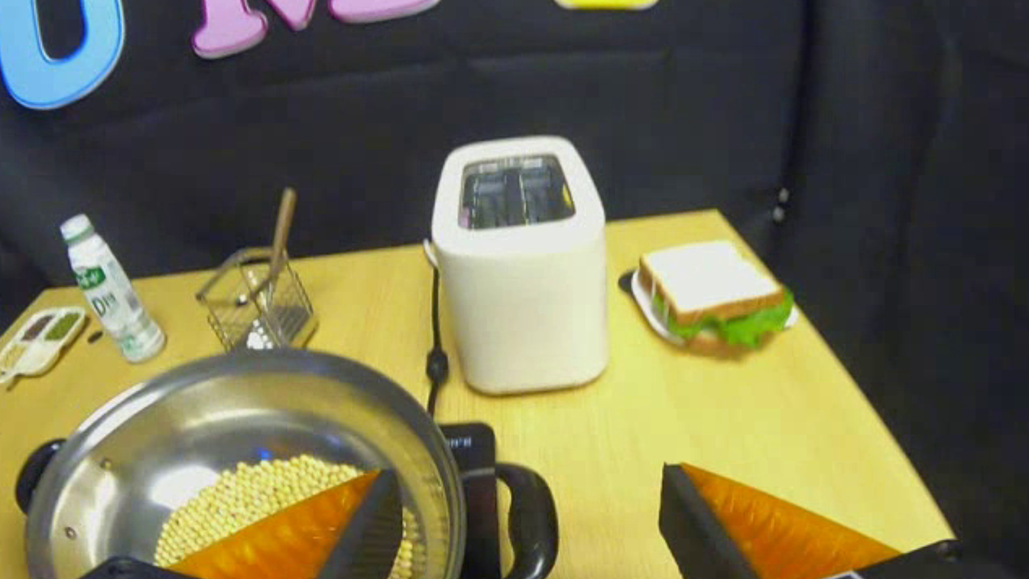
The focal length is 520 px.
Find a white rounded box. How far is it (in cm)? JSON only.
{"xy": [525, 266], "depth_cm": 33.9}
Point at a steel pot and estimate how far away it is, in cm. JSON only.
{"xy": [242, 407], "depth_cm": 29.5}
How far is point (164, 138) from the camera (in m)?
0.672
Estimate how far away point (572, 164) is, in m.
0.449
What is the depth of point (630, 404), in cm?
38.7
